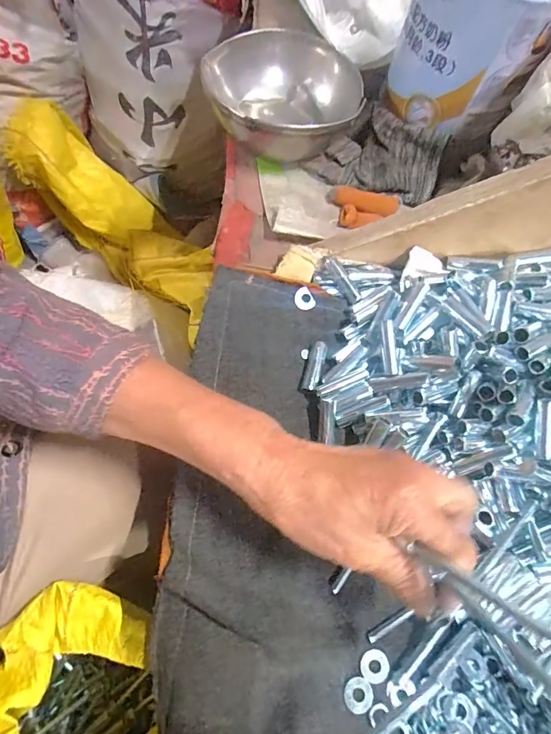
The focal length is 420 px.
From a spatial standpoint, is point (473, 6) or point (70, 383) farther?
point (473, 6)

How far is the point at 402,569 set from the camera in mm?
222

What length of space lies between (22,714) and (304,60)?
714 mm

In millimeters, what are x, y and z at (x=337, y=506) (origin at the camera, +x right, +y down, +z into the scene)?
(31, 70, 210)

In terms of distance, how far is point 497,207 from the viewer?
0.306m

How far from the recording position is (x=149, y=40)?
2.234 ft

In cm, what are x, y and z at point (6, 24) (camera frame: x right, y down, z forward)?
(-40.7, -52.0, 63.7)

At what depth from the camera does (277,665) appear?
0.261 metres

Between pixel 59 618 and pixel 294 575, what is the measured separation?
200mm

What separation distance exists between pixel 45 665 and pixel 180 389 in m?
0.292

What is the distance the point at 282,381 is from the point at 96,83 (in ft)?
2.442

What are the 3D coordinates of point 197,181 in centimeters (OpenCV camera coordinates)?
(-16.2, -38.6, 87.4)

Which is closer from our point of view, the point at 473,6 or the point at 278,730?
the point at 278,730

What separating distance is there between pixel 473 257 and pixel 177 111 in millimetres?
658

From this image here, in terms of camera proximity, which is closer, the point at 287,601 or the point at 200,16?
the point at 287,601

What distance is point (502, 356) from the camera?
31.2cm

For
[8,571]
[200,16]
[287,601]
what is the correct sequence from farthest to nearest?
[200,16], [8,571], [287,601]

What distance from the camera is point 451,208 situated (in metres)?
0.314

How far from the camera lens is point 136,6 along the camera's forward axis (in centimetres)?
64.3

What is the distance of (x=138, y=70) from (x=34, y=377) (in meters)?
0.707

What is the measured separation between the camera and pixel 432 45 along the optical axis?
36.0 centimetres

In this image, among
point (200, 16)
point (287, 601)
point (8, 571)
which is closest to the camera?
point (287, 601)

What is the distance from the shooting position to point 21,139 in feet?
2.237
